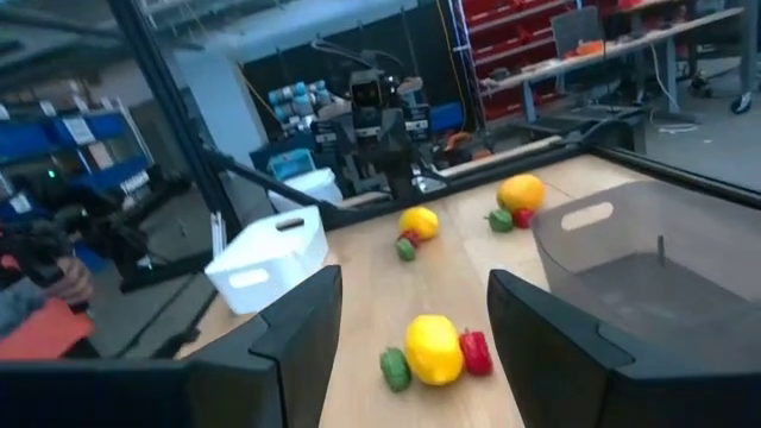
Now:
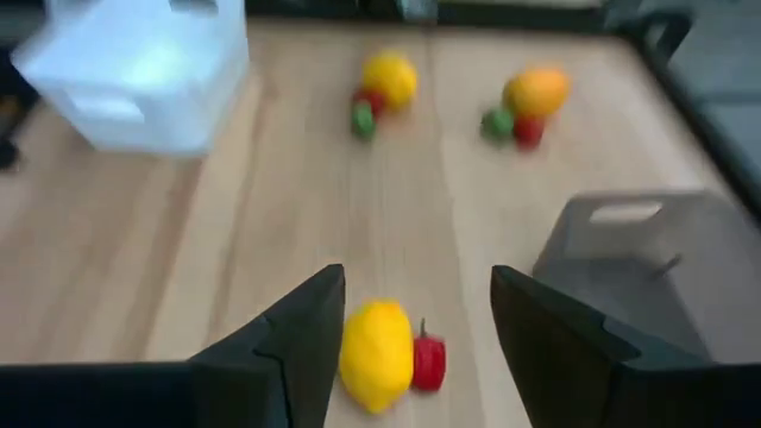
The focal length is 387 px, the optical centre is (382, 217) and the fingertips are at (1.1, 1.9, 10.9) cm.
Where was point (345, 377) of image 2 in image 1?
[410, 361]
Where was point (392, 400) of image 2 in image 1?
[451, 374]
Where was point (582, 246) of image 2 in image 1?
[576, 254]
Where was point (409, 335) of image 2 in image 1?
[451, 328]
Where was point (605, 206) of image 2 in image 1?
[566, 214]
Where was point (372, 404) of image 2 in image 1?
[434, 373]
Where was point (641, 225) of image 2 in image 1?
[609, 221]
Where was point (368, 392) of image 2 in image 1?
[427, 363]
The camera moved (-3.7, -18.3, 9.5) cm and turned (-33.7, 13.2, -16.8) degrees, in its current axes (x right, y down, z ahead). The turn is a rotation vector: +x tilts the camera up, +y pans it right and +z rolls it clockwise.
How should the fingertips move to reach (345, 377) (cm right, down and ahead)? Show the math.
Same point in image 1: (410, 361)
Lens distortion: small
Without the rotation = (410, 361) rotated by (33.7, -13.2, 16.8) degrees = (311, 117)
Parallax in y = 117 - 377 = -260 px
Pixels from centre = 117 - 217 = -100 px
Depth = (focal length * move down - pixels from centre * move ahead) / parallax = (387 * (-18.3) - (-100) * 9.5) / (-260) = (-7082.1 - (-950)) / (-260) = -6132.1 / (-260) = 23.6 cm
Right of the camera = (x - centre x) * depth / focal length = (345 - 382) * 23.6 / 387 = -2.3 cm
Down from the camera = (y - centre y) * depth / focal length = (377 - 217) * 23.6 / 387 = 9.8 cm
From the fingertips = (right, down, depth) - fingertips = (-2.3, 9.8, 23.6) - (1.1, 1.9, 10.9) = (-3.4, 7.9, 12.7) cm
Would the fingertips close on that exact spot? no
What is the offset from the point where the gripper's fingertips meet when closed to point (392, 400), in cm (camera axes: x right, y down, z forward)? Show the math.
Same point in image 1: (451, 374)
Lens distortion: small
Without the rotation = (451, 374) rotated by (33.7, -13.2, 16.8) degrees = (346, 139)
Parallax in y = 139 - 400 = -261 px
Pixels from centre = 139 - 217 = -78 px
Depth = (focal length * move down - pixels from centre * move ahead) / parallax = (387 * (-18.3) - (-78) * 9.5) / (-261) = (-7082.1 - (-741)) / (-261) = -6341.1 / (-261) = 24.3 cm
Right of the camera = (x - centre x) * depth / focal length = (392 - 382) * 24.3 / 387 = 0.6 cm
Down from the camera = (y - centre y) * depth / focal length = (400 - 217) * 24.3 / 387 = 11.5 cm
From the fingertips = (right, down, depth) - fingertips = (0.6, 11.5, 24.3) - (1.1, 1.9, 10.9) = (-0.5, 9.6, 13.4) cm
Would the fingertips close on that exact spot? no
